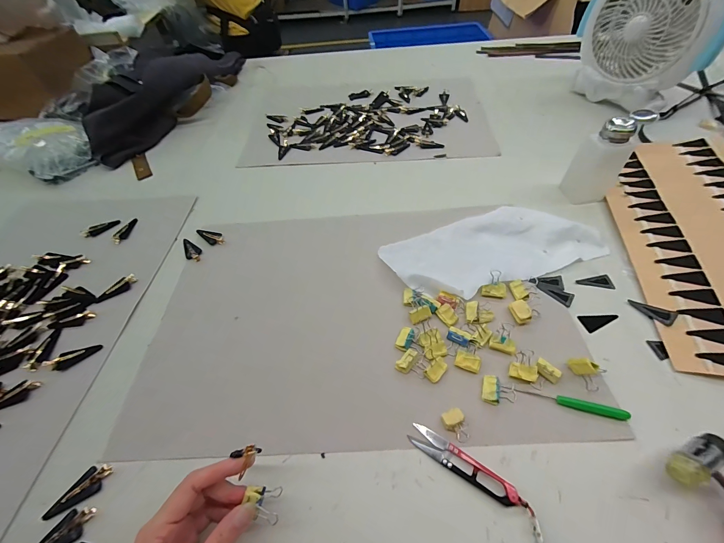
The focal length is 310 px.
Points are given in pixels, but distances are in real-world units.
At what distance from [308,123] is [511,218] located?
523 millimetres

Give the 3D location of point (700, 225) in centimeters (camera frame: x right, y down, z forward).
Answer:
(48.7, -6.6, 45.0)

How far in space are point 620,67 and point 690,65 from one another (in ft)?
0.37

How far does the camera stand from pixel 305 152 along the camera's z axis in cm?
68.6

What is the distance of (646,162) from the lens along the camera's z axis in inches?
21.58

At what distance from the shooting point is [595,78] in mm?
692

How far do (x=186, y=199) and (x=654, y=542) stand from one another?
0.77 meters

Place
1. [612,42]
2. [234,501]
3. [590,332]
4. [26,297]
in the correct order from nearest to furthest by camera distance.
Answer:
[234,501], [590,332], [26,297], [612,42]

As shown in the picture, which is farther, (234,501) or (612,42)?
(612,42)

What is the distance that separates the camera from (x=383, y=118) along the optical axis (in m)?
0.74

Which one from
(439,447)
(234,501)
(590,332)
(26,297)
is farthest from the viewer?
(26,297)

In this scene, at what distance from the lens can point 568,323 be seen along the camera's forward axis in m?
0.40

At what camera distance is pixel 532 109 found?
71.5cm

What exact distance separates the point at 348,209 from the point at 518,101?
1.683ft

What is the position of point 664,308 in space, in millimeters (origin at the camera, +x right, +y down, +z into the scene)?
(380, 46, 392)

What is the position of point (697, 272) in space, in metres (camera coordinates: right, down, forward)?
(0.439, 0.001, 0.409)

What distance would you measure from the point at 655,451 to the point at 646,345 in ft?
0.40

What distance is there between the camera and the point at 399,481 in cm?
30.4

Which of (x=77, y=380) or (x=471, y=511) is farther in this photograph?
(x=77, y=380)

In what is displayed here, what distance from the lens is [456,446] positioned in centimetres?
31.8

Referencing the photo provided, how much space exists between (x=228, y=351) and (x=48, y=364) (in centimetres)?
22.1

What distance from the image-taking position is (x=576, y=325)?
395 millimetres

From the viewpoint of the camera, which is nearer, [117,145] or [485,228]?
[485,228]
